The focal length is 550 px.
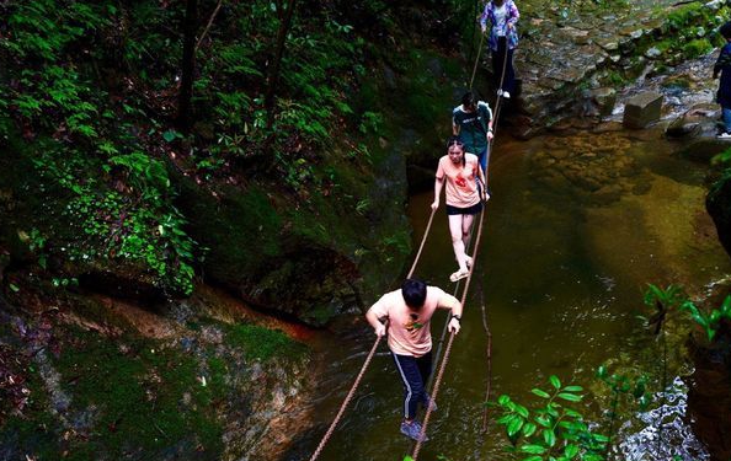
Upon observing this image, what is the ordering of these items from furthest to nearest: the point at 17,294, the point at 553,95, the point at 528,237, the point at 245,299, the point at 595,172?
the point at 553,95
the point at 595,172
the point at 528,237
the point at 245,299
the point at 17,294

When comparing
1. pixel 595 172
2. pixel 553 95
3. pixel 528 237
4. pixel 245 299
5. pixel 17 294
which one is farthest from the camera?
pixel 553 95

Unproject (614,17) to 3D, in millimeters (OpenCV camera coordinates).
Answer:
(6630, -5652, 14436)

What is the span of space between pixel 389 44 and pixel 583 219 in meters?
4.65

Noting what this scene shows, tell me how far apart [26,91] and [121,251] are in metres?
1.69

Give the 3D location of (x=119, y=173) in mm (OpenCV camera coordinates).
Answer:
(-2368, -543, 5542)

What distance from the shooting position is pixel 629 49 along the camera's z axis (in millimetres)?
13356

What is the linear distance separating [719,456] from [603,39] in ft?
38.4

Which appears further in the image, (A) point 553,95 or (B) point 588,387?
(A) point 553,95

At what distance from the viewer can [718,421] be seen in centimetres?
470

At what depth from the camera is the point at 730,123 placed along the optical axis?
28.9ft

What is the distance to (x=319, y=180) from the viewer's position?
24.1ft

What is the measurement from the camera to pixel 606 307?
6.37 metres

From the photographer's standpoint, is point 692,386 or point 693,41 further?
point 693,41

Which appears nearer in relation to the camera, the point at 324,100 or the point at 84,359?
the point at 84,359

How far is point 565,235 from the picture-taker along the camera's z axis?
25.9 feet

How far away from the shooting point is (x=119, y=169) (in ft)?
18.2

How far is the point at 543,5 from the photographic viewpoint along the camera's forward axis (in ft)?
49.6

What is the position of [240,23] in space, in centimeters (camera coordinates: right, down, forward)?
(-173, -288, 794)

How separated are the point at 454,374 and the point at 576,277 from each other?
237 centimetres

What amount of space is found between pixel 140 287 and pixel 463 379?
10.8ft

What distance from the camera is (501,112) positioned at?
12.0 meters

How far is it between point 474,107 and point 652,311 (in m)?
3.44
